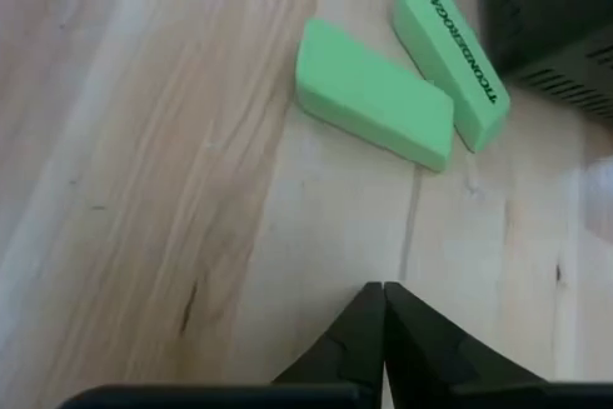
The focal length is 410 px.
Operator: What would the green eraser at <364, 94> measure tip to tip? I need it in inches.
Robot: 2.1 inches, roughly.
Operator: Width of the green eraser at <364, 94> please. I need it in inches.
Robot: About 1.0 inches.
